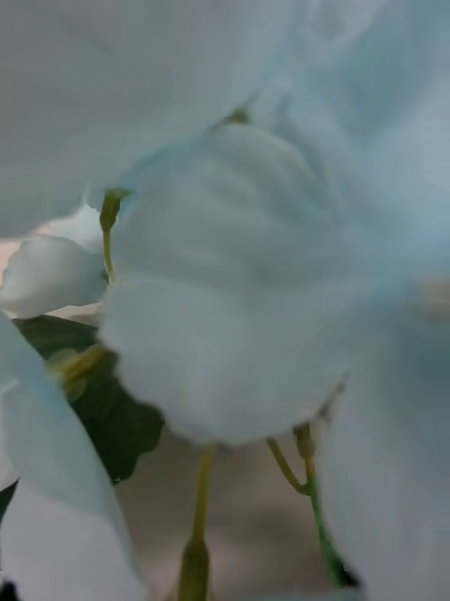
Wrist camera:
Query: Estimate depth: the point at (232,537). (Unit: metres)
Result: Approx. 0.118m.
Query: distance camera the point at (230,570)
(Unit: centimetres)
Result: Approx. 11.6cm.
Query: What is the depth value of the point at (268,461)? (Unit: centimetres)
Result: Approx. 12.4cm.
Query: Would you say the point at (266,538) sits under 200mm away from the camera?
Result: Yes.
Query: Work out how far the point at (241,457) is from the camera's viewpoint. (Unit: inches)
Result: Approx. 4.8in.
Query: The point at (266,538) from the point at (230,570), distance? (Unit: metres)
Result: Approx. 0.015m.
